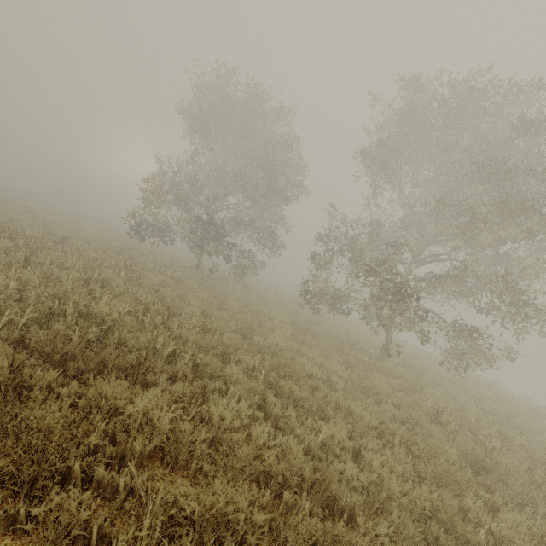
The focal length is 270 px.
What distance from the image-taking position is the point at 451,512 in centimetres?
369

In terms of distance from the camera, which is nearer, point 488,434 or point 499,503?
point 499,503

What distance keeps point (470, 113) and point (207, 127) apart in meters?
14.2

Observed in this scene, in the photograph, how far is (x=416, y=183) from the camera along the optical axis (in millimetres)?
14836

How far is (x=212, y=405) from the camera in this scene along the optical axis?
4.11m

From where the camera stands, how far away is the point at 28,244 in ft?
29.2

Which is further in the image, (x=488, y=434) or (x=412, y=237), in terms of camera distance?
(x=412, y=237)

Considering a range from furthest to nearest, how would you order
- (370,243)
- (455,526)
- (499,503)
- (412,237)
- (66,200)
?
(66,200) → (412,237) → (370,243) → (499,503) → (455,526)

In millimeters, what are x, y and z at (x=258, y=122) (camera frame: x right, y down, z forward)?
(-1001, -10712, 19422)

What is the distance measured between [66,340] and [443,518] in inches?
234

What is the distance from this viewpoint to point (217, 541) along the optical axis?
2.62m

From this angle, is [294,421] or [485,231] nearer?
[294,421]

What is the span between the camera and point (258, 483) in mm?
3682

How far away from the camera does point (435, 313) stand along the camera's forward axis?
12.8m

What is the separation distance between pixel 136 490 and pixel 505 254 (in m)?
14.3

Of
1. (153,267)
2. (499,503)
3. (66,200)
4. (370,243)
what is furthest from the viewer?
(66,200)

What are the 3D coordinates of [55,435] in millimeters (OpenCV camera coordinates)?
(-2144, 1605, 2695)

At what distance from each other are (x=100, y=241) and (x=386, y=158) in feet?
58.1

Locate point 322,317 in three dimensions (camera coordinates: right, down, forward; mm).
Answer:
(3791, 3402, 20734)

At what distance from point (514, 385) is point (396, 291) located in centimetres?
3141

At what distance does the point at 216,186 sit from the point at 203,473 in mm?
20278

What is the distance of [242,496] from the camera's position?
2.61 metres
